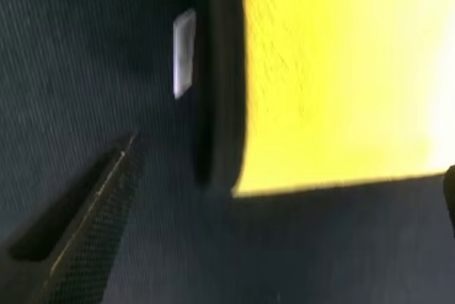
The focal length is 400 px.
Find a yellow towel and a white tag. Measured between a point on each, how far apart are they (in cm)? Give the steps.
Yellow towel: pixel (419, 72), depth ≈ 14.2 cm
White tag: pixel (185, 24), depth ≈ 13.4 cm
Gap in the image plane ≈ 8.4 cm
Depth gap = 14.2 - 13.4 = 0.8 cm
Straight-line distance = sqrt(gap in the image plane^2 + depth gap^2) = sqrt(8.4^2 + 0.8^2) = 8.4 cm
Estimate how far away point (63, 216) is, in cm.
8.9
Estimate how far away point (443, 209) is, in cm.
22.7
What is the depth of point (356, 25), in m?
0.13
